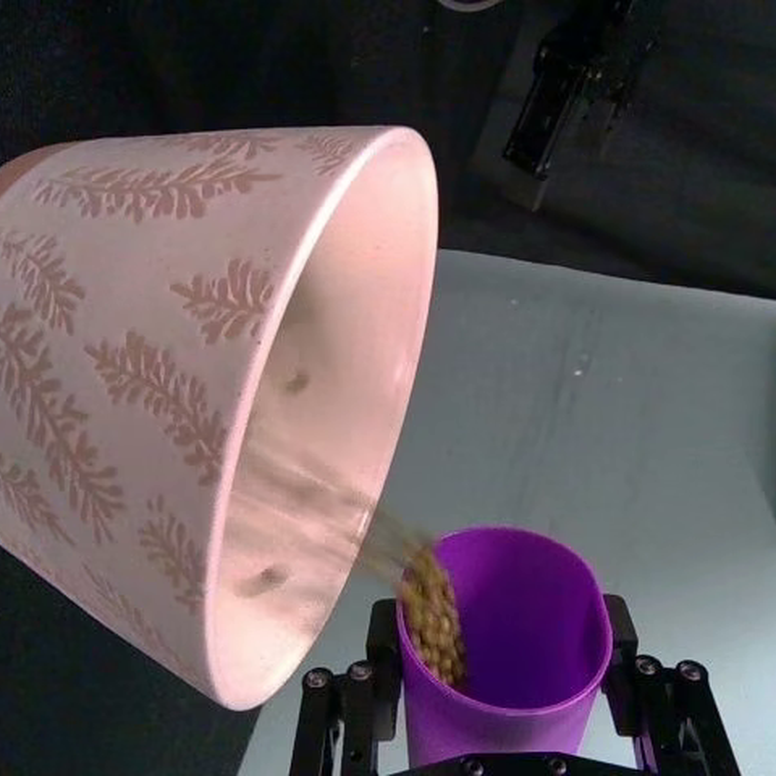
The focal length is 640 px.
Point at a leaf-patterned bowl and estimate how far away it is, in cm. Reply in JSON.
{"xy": [149, 390], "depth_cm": 9.4}
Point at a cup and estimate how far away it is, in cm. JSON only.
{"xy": [506, 621], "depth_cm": 16.7}
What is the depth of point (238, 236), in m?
0.099
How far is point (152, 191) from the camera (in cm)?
11.0
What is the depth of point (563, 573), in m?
0.158
